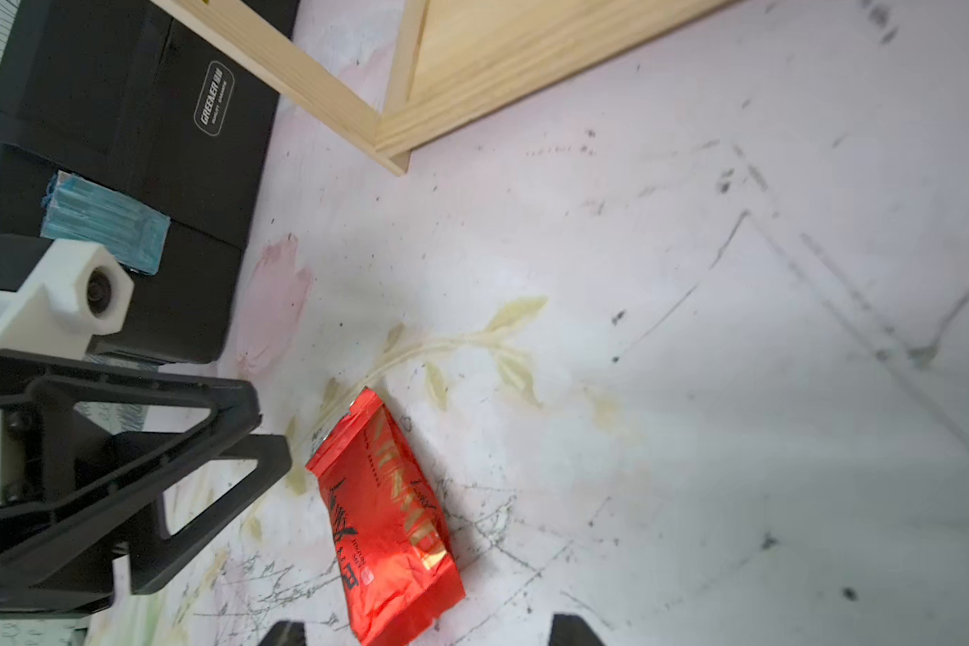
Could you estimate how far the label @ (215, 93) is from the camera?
39 cm
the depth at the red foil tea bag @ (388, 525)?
19 cm
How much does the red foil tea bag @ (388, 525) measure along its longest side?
10 cm
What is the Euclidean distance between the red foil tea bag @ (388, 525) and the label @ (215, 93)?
38 cm
